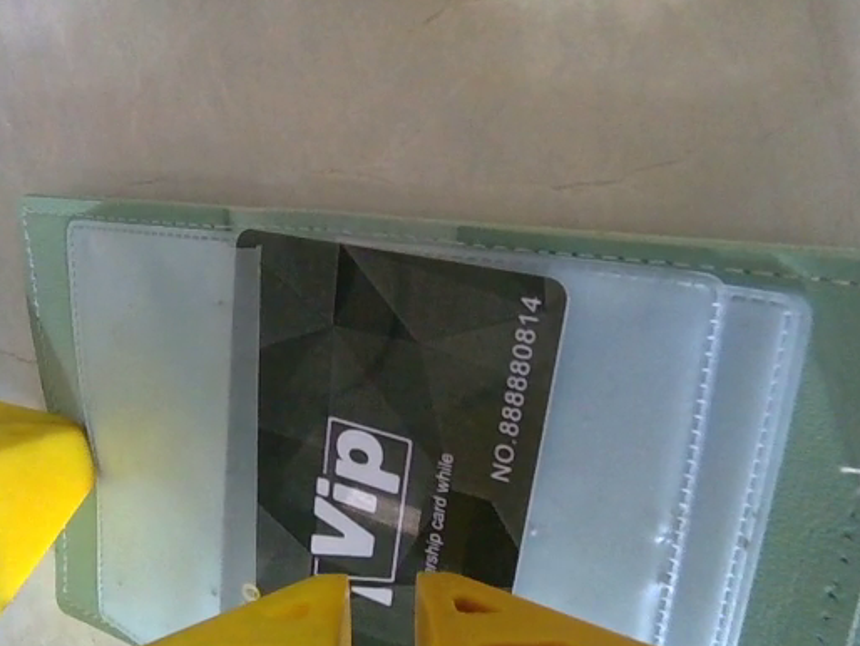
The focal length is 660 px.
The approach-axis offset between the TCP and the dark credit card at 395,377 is 2.1 cm.
